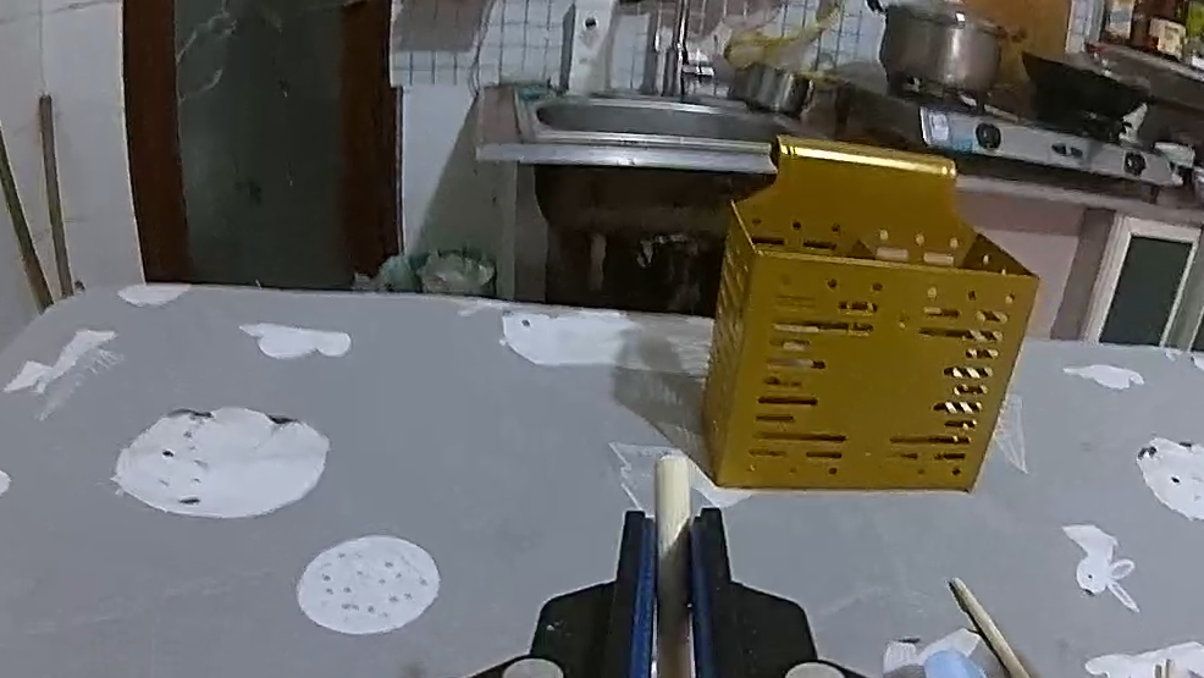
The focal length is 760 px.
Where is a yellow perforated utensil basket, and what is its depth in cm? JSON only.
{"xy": [870, 324], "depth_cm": 34.9}
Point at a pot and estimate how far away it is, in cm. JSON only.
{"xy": [938, 42], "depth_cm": 126.9}
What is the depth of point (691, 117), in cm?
133.2
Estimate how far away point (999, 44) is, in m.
1.28
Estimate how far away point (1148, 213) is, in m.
1.32
